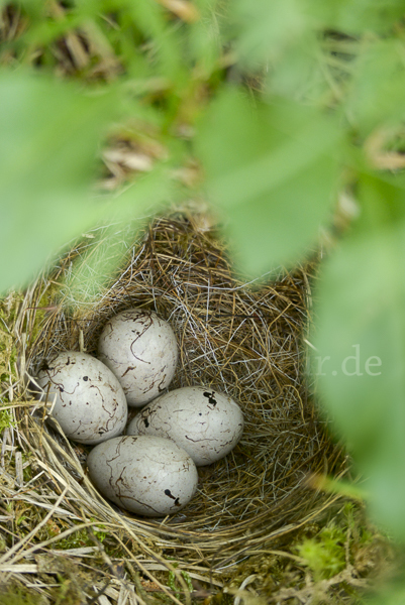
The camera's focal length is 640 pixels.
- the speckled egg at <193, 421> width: 1.4 centimetres.
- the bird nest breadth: 6.6 centimetres.
